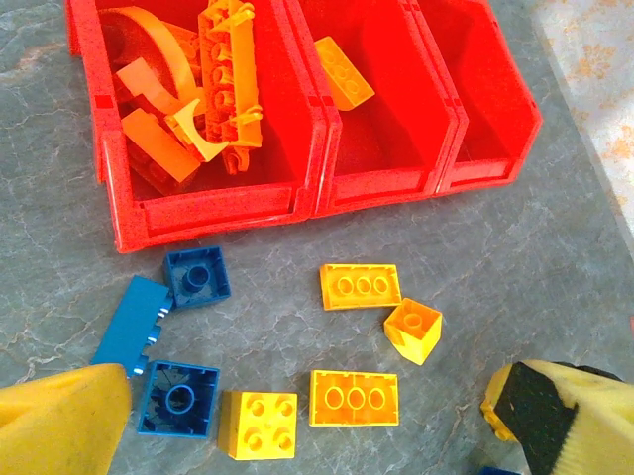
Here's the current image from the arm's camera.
For alignment with the curved orange lego near (x=135, y=35), how should the TCP move sideways and vertically in the tool frame? Reply in plain English.
In the plane at right angles to the fingers, the tool must move to align with the curved orange lego near (x=135, y=35) by 11.2 centimeters left and 8.1 centimeters up.
How far up or down in the gripper frame must the TCP shift to be aligned with the studded orange lego near (x=259, y=421)? Reply in plain English.
Measured in the wrist cam image, the studded orange lego near (x=259, y=421)'s vertical distance from the end effector's aim line is 10.0 centimeters down.
After a 9 centimeters push forward along its pointing axis, is the end effector still shy of the curved orange lego near (x=135, y=35)?
yes
Operator question: is the studded orange lego near (x=259, y=421) to the gripper's left in this view?
yes
would 5 centimeters of forward travel leave the gripper short of the studded orange lego near (x=259, y=421)
yes
